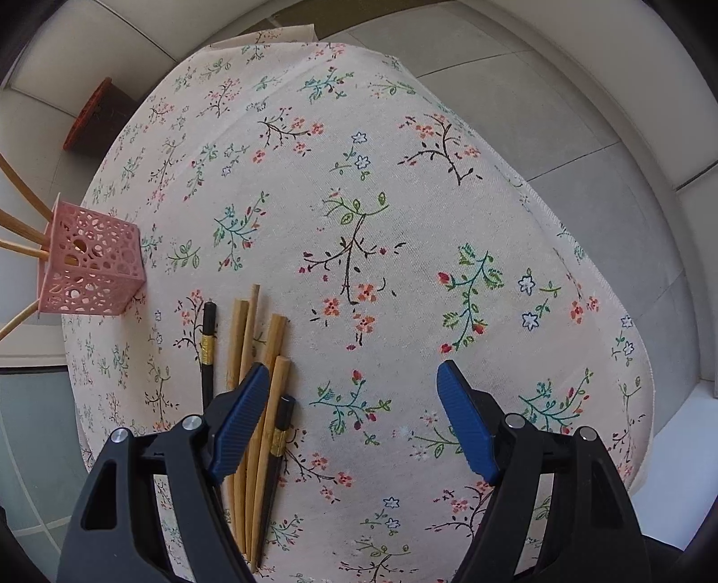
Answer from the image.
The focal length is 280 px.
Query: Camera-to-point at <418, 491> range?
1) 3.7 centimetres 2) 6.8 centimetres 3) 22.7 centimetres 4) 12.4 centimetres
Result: 4) 12.4 centimetres
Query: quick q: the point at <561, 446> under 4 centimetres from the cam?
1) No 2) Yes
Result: 1) No
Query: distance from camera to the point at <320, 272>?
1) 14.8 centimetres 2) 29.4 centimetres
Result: 1) 14.8 centimetres
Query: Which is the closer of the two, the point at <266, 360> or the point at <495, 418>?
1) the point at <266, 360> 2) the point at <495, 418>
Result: 2) the point at <495, 418>
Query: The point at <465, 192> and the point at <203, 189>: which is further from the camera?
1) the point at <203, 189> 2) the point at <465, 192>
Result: 1) the point at <203, 189>
